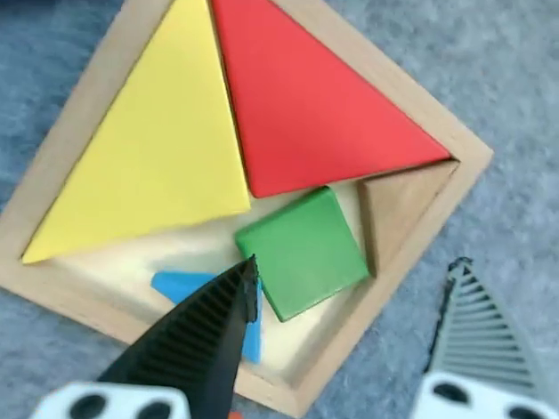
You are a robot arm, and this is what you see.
Prompt: i need the depth for the surface at x=266, y=245
Measure in cm.
Response: I'd say 13.2 cm.

Prompt: i need the depth for the surface at x=238, y=254
Measure in cm.
Response: I'd say 14.0 cm.

Prompt: i need the depth for the surface at x=247, y=84
Measure in cm.
Response: I'd say 11.8 cm.

Prompt: i need the depth for the surface at x=29, y=349
Measure in cm.
Response: I'd say 13.4 cm.

